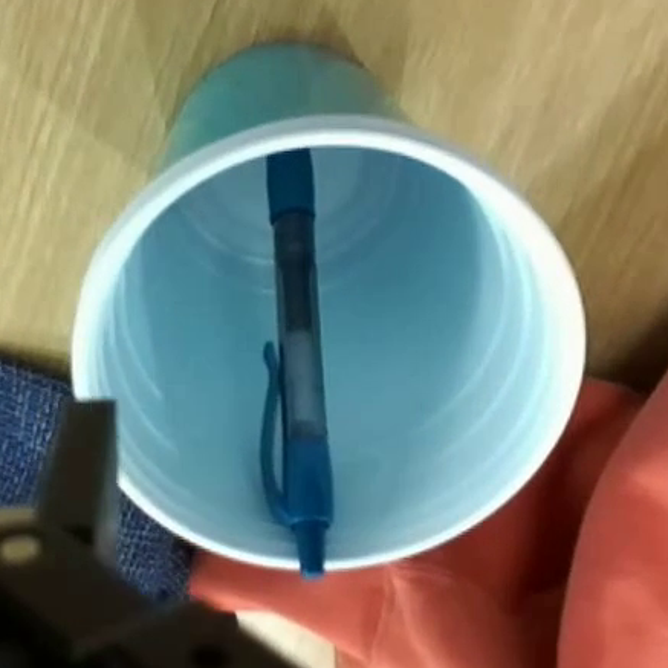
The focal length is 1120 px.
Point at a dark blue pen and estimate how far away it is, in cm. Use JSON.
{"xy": [294, 356], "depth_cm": 27.7}
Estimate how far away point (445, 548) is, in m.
0.349
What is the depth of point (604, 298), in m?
0.345
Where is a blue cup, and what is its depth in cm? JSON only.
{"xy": [451, 308], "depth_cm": 26.9}
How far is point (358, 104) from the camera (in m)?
0.239
